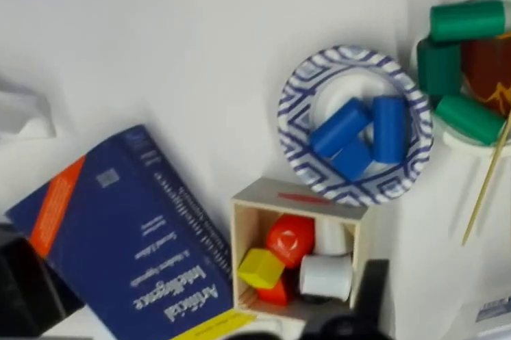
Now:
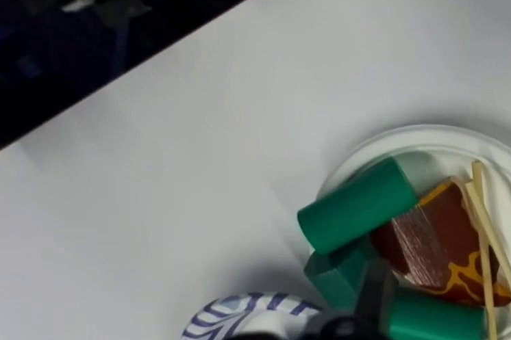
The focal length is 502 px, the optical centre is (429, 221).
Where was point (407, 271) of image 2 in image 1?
[471, 77]
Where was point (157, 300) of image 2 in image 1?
[276, 36]
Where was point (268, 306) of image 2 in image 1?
[378, 63]
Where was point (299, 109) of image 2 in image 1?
out of view
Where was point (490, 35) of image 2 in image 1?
out of view
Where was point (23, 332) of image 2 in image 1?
[149, 19]
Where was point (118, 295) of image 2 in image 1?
[246, 21]
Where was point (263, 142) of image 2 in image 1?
out of view
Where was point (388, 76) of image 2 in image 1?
out of view
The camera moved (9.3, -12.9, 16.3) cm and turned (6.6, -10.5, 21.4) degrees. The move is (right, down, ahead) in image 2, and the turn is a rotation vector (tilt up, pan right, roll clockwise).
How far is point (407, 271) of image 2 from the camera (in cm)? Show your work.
Same point in image 1: (471, 77)
Lens distortion: small
With the camera's turn undone = (471, 77) rotated by (-6.6, 10.5, -21.4) degrees = (516, 112)
Parallax in y = 112 - 271 = -159 px
Pixels from centre = 112 - 221 = -109 px
Depth = (focal length × move down - pixels from centre × move ahead) / parallax = (502 × (-12.9) - (-109) × 16.3) / (-159) = (-6475.8 - (-1776.7)) / (-159) = -4699.1 / (-159) = 29.6 cm
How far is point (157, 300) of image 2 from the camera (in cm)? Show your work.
Same point in image 1: (276, 36)
Lens distortion: small
With the camera's turn undone = (276, 36) rotated by (-6.6, 10.5, -21.4) degrees = (331, 151)
Parallax in x = 331 - 157 = 174 px
Pixels from centre = 331 - 429 = -98 px
Depth = (focal length × move right - pixels from centre × move ahead) / parallax = (502 × 9.3 - (-98) × 16.3) / 174 = (4668.6 - (-1597.4)) / 174 = 6266 / 174 = 36.0 cm
